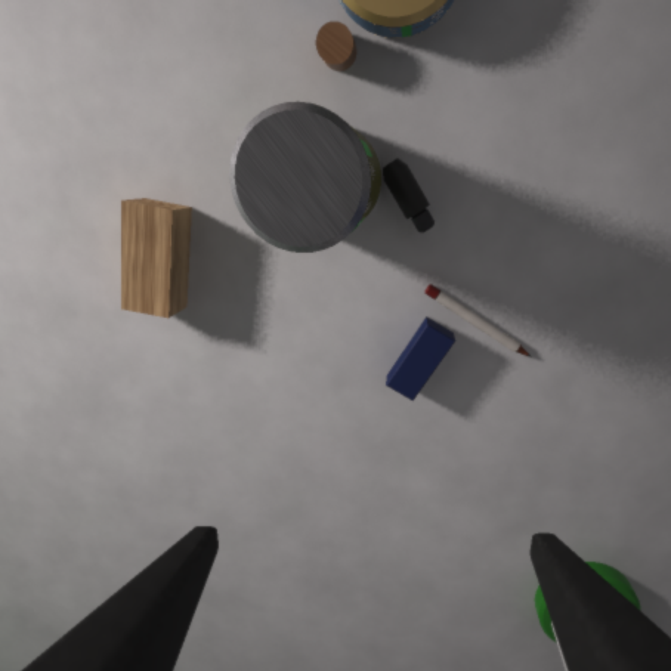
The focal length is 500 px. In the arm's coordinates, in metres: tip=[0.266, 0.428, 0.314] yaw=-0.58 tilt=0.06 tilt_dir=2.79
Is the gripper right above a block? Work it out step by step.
Block: at (420, 358)
Spot straight below the gripper: (399, 285)
Gap right in the image ≈ 0.018 m
Gap up in the image ≈ -0.050 m
Image right, in the arm's axes = (cos(yaw), sin(yaw)) = (cos(-0.58), sin(-0.58)) = (0.836, -0.548)
Image up, in the arm's axes = (-sin(yaw), cos(yaw)) = (0.548, 0.836)
Move = gap right × image right + gap up × image up = 0.018 × (0.836, -0.548) + (-0.050) × (0.548, 0.836) = (-0.012, -0.052) m
New position = tip + move = (0.266, 0.428) + (-0.012, -0.052) = (0.254, 0.376) m
Distance to move = √((-0.012)² + (-0.052)²) = 0.053 m
Lined up (within 0.02 m)? 0.053 ≥ 0.02, so no
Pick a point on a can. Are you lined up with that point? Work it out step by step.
Can: at (303, 176)
Spot straight below the gripper: (399, 285)
Gap right in the image ≈ -0.048 m
Gap up in the image ≈ 0.079 m
Image right, in the arm's axes = (cos(yaw), sin(yaw)) = (cos(-0.58), sin(-0.58)) = (0.836, -0.548)
Image up, in the arm's axes = (-sin(yaw), cos(yaw)) = (0.548, 0.836)
Move = gap right × image right + gap up × image up = -0.048 × (0.836, -0.548) + 0.079 × (0.548, 0.836) = (0.003, 0.092) m
New position = tip + move = (0.266, 0.428) + (0.003, 0.092) = (0.269, 0.520) m
Distance to move = √(0.003² + 0.092²) = 0.092 m
Lined up (within 0.02 m)? 0.092 ≥ 0.02, so no
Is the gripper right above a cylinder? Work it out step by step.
Cylinder: at (336, 46)
Spot straight below the gripper: (399, 285)
Gap right in the image ≈ -0.043 m
Gap up in the image ≈ 0.153 m
Image right, in the arm's axes = (cos(yaw), sin(yaw)) = (cos(-0.58), sin(-0.58)) = (0.836, -0.548)
Image up, in the arm's axes = (-sin(yaw), cos(yaw)) = (0.548, 0.836)
Move = gap right × image right + gap up × image up = -0.043 × (0.836, -0.548) + 0.153 × (0.548, 0.836) = (0.048, 0.151) m
New position = tip + move = (0.266, 0.428) + (0.048, 0.151) = (0.314, 0.579) m
Distance to move = √(0.048² + 0.151²) = 0.158 m
Lined up (within 0.02 m)? 0.158 ≥ 0.02, so no
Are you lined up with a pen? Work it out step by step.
Pen: at (475, 319)
Spot straight below the gripper: (399, 285)
Gap right in the image ≈ 0.059 m
Gap up in the image ≈ -0.022 m
Image right, in the arm's axes = (cos(yaw), sin(yaw)) = (cos(-0.58), sin(-0.58)) = (0.836, -0.548)
Image up, in the arm's axes = (-sin(yaw), cos(yaw)) = (0.548, 0.836)
Move = gap right × image right + gap up × image up = 0.059 × (0.836, -0.548) + (-0.022) × (0.548, 0.836) = (0.037, -0.051) m
New position = tip + move = (0.266, 0.428) + (0.037, -0.051) = (0.303, 0.377) m
Distance to move = √(0.037² + (-0.051)²) = 0.063 m
Lined up (within 0.02 m)? 0.063 ≥ 0.02, so no
